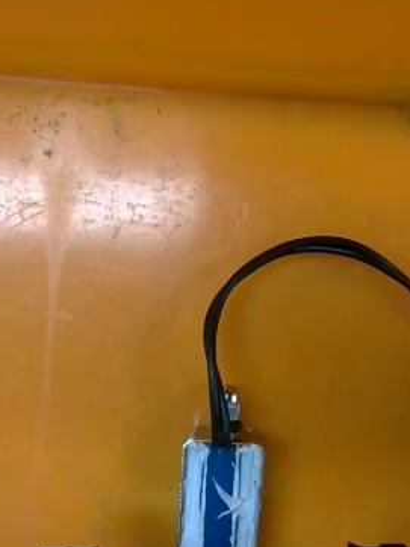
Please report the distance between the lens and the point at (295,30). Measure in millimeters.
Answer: 97
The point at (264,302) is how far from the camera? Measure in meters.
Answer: 0.124
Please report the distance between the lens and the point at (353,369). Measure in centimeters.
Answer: 12.3
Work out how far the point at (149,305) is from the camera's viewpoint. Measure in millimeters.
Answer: 126
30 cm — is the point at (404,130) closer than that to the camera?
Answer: yes
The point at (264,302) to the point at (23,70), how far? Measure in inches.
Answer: 2.7
